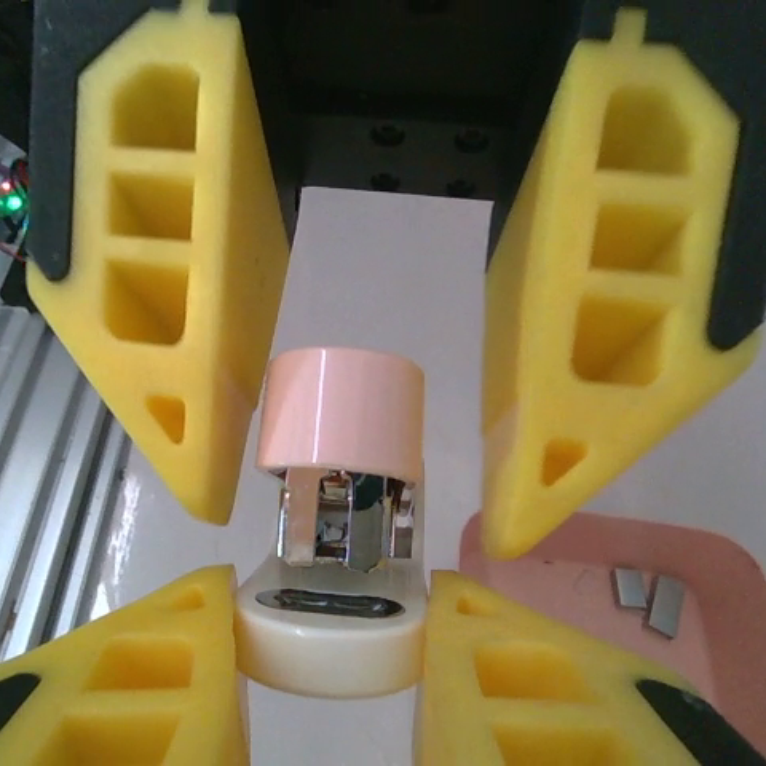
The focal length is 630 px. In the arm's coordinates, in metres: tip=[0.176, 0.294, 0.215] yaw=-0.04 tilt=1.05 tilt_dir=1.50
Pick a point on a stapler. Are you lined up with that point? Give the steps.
Stapler: pixel (337, 527)
Where the gripper would land if it went straight down: (334, 607)
Gap right in the image: about 0.000 m
Gap up in the image: about 0.005 m
Image right, in the arm's axes = (cos(yaw), sin(yaw)) = (cos(-0.04), sin(-0.04)) = (0.999, -0.040)
Image up, in the arm's axes = (-sin(yaw), cos(yaw)) = (0.040, 0.999)
Move = gap right * image right + gap up * image up = 0.000 * (0.999, -0.040) + 0.005 * (0.040, 0.999) = (0.000, 0.005) m
New position = tip + move = (0.176, 0.294) + (0.000, 0.005) = (0.176, 0.299) m
Distance to move = sqrt(0.000^2 + 0.005^2) = 0.005 m
Lined up (within 0.02 m)? 0.005 < 0.02, so yes
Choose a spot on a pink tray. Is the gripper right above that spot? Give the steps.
Pink tray: pixel (736, 679)
Where the gripper would land if it went straight down: (334, 607)
Gap right in the image: about 0.180 m
Gap up in the image: about 0.018 m (as if seen from straight overhead; perspective puts the point's pixel below the landing spot)
Image right, in the arm's axes = (cos(yaw), sin(yaw)) = (cos(-0.04), sin(-0.04)) = (0.999, -0.040)
Image up, in the arm's axes = (-sin(yaw), cos(yaw)) = (0.040, 0.999)
Move = gap right * image right + gap up * image up = 0.180 * (0.999, -0.040) + 0.018 * (0.040, 0.999) = (0.181, 0.011) m
New position = tip + move = (0.176, 0.294) + (0.181, 0.011) = (0.357, 0.305) m
Distance to move = sqrt(0.181^2 + 0.011^2) = 0.181 m
Lined up (within 0.02 m)? 0.181 >= 0.02, so no
